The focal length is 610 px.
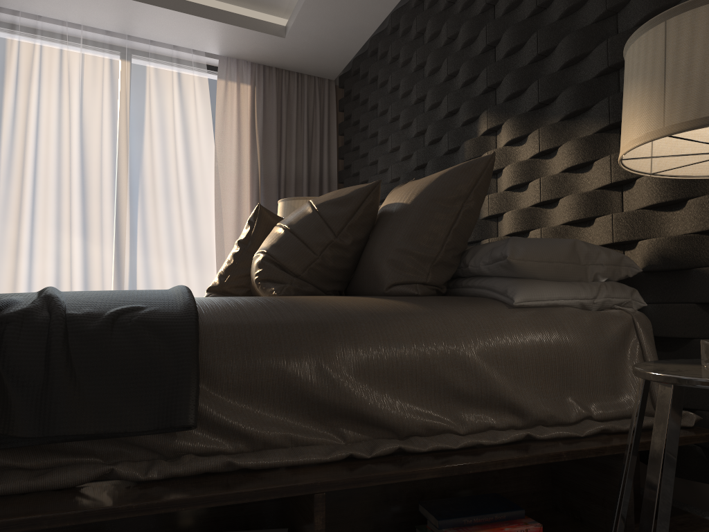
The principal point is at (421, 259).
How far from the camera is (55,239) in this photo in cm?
398

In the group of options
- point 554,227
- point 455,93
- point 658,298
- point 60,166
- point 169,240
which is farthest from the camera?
point 169,240

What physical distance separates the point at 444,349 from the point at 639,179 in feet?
3.00

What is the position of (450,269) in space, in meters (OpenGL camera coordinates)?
(0.10, -0.03, -2.00)

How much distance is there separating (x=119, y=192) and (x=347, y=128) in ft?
5.61

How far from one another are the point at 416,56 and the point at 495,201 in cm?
131

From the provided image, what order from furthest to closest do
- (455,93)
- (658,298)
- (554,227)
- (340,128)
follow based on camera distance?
(340,128) → (455,93) → (554,227) → (658,298)

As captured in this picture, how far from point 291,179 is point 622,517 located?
405 cm

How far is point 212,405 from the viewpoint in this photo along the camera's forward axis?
1.23 meters

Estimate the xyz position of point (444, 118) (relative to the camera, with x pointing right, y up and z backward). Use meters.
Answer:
(0.12, 0.76, -3.26)

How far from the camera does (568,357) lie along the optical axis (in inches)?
63.5

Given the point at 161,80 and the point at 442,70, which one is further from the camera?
the point at 161,80

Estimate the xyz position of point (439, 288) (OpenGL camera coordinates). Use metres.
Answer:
(0.06, -0.09, -1.97)

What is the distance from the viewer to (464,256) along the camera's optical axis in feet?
6.79

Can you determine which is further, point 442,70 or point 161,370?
point 442,70

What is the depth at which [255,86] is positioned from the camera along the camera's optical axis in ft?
15.6

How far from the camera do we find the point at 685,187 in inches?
69.6

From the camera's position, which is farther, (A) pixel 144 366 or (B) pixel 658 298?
(B) pixel 658 298

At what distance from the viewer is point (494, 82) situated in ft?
9.03

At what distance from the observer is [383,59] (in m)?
4.17

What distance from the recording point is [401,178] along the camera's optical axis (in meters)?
3.71

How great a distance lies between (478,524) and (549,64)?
5.81ft

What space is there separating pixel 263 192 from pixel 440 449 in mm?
3740
